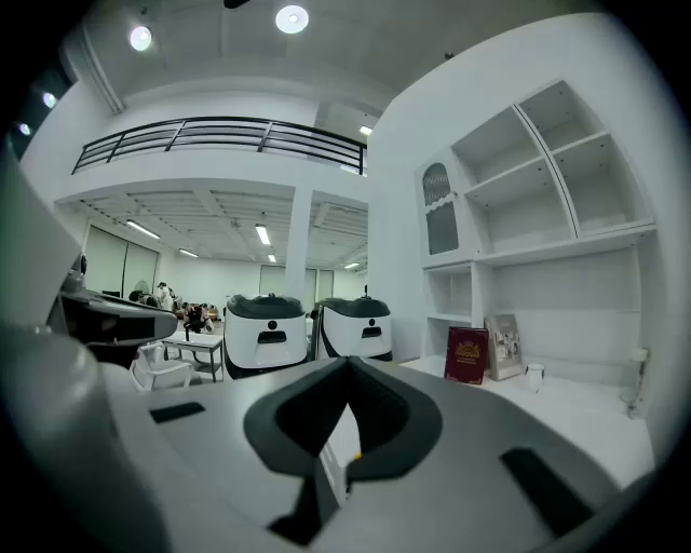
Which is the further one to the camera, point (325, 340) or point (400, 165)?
point (400, 165)

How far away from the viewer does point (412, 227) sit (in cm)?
139.2

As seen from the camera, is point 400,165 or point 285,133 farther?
point 285,133

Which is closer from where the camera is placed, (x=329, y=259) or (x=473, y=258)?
(x=473, y=258)

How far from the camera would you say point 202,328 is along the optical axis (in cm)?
409.7

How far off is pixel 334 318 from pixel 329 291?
185.97 inches

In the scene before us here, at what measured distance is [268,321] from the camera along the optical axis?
911 millimetres

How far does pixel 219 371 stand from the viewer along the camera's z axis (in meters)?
1.795

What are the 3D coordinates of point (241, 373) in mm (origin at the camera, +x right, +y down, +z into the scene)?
(-639, 590, 788)

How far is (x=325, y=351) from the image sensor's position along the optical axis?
3.892 feet

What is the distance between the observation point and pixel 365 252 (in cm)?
518.9

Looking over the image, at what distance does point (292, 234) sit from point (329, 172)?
1105 mm

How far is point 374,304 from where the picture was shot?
1249mm

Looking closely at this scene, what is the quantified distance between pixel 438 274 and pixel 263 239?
157.58 inches

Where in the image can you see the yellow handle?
[356,457]

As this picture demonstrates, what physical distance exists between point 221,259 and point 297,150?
5.372 m

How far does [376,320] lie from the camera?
1209 mm

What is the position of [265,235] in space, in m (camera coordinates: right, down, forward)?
(-1.936, -0.903, 3.518)
